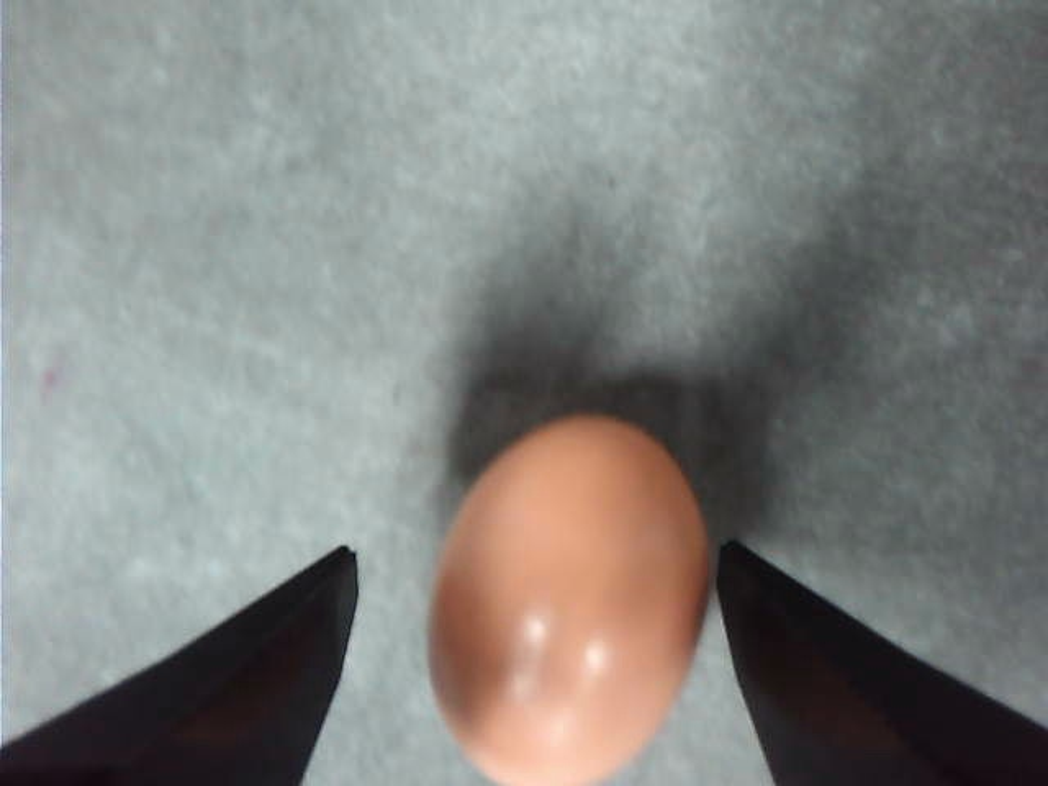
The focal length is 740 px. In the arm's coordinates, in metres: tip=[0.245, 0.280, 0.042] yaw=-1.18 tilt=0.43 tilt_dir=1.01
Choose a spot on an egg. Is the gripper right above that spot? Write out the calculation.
Egg: pixel (573, 585)
Going straight down, the gripper lands at: (542, 567)
Error right in the image ≈ 0.009 m
Error up in the image ≈ 0.003 m
Image right, in the arm's axes = (cos(yaw), sin(yaw)) = (cos(-1.18), sin(-1.18)) = (0.381, -0.925)
Image up, in the arm's axes = (-sin(yaw), cos(yaw)) = (0.925, 0.381)
Move = error right · image right + error up · image up = 0.009 · (0.381, -0.925) + 0.003 · (0.925, 0.381) = (0.006, -0.007) m
Goal = tip + move = (0.245, 0.280) + (0.006, -0.007) = (0.251, 0.273) m
Distance to move = √(0.006² + (-0.007)²) = 0.009 m
Lined up (within 0.02 m)? 0.009 < 0.02, so yes
